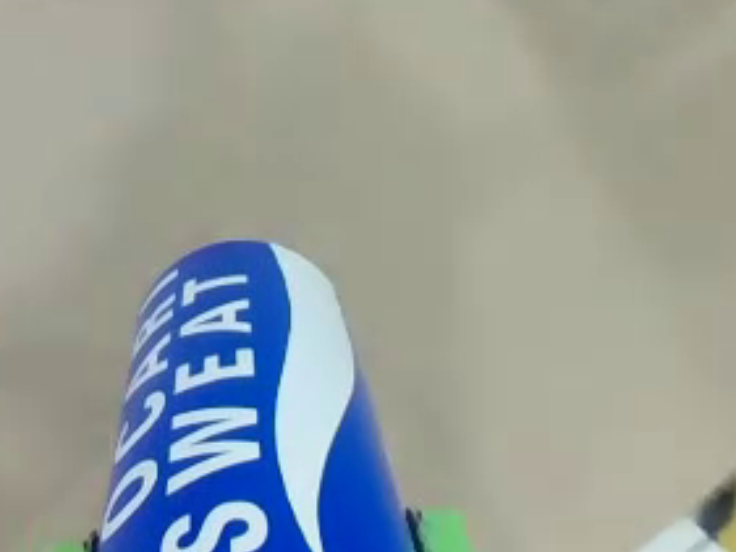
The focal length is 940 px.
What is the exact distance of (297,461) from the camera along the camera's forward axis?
12.6 centimetres

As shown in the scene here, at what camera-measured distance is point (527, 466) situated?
32.5 cm

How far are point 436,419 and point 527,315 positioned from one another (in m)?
0.046

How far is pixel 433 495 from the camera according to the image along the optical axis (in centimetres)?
31.8

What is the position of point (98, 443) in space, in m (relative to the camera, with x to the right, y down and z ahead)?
(-0.085, 0.053, 0.287)

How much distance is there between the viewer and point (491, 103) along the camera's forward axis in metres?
0.299

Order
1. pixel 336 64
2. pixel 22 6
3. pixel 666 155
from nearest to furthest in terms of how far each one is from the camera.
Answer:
pixel 22 6
pixel 336 64
pixel 666 155

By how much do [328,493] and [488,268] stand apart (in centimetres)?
19.4

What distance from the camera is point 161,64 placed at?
272 mm

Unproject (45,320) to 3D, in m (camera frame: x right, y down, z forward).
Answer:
(-0.098, 0.013, 0.276)

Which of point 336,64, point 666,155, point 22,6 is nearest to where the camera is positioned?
point 22,6

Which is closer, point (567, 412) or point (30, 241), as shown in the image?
point (30, 241)

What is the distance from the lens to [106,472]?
29.0 cm

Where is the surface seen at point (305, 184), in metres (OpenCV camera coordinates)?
(-0.019, -0.028, 0.289)

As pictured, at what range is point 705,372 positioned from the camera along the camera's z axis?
336 mm

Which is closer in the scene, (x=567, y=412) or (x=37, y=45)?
(x=37, y=45)

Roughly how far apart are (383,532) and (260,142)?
0.594ft

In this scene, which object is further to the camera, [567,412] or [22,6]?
[567,412]

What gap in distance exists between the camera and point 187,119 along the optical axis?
27.7 cm

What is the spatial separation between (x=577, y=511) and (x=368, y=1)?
0.630 feet

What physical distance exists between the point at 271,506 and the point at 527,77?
0.215 m

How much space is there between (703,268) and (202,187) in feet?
0.585

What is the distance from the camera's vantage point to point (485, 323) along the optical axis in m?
0.311
